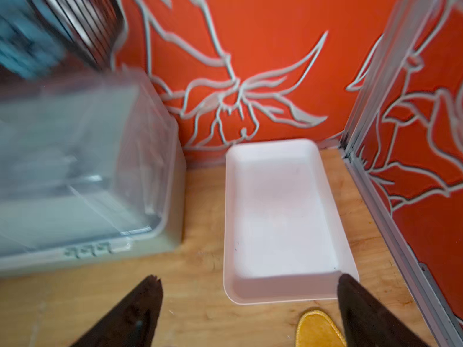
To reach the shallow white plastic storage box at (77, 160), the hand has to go left.
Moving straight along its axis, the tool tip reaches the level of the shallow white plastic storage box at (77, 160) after 13.1 cm.
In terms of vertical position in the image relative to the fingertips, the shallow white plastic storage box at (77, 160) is further up.
